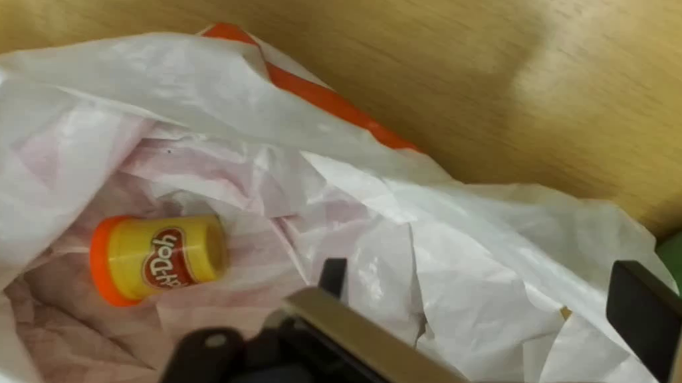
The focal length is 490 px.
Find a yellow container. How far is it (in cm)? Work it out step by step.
Position in the image: (193, 239)
Opposite edges: (157, 219), (158, 293)
Size in the image = sqrt((158 - 157)^2 + (293 - 219)^2) = 74 px
Physical size ≈ 4.0 cm
Depth = focal length * physical size / size in the image = 490 * 4.0 / 74 = 26.5 cm
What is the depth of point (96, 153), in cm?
23.6
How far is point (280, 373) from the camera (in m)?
0.110
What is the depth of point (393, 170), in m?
0.204
